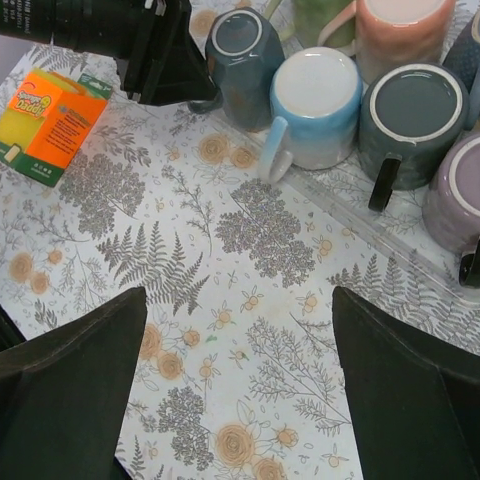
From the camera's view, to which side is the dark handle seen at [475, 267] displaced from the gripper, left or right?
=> right
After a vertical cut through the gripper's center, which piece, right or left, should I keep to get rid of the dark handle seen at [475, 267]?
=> left
